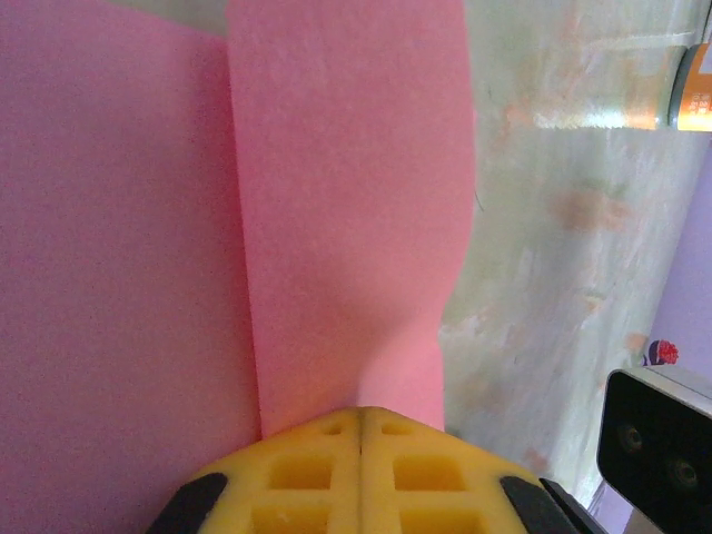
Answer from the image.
Q: In this picture, how far from the camera is point 357,47? [centimeters] Say it as you would aloud.
A: Seven centimetres
Q: Is it point 372,193 or point 527,258 that's farther from the camera?
A: Point 527,258
Q: How far is point 513,188 from where the picture was taken? [centimeters] Say it as you would aloud.
A: Thirteen centimetres
Q: Is point 340,256 more in the foreground than point 119,147?
A: No
Q: Quick one: depth of point 164,458? [centimeters] Say it as you would aloud.
A: Six centimetres
